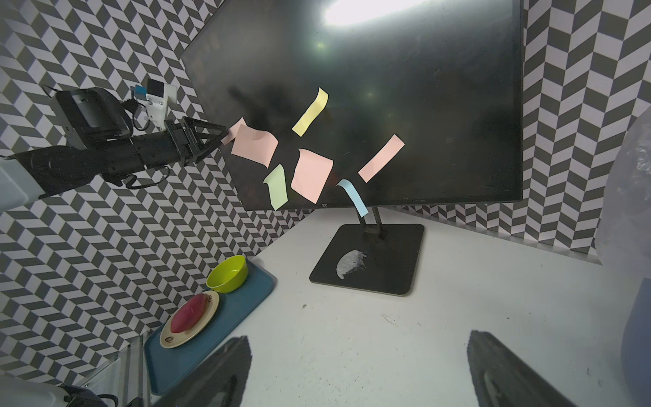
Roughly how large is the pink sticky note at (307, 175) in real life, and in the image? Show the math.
Real size ≈ 7.7 cm
Edges: (300, 193), (317, 154)
Size in pixels = sqrt((317 - 300)^2 + (193 - 154)^2) = 43 px
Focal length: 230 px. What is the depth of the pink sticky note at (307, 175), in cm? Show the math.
Depth = focal length * real size / size in pixels = 230 * 7.7 / 43 = 41.2 cm
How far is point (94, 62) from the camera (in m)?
0.47
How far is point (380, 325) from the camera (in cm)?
41.9
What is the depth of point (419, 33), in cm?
24.3
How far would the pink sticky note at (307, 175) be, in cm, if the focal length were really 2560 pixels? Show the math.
Depth = focal length * real size / size in pixels = 2560 * 7.7 / 43 = 458.4 cm
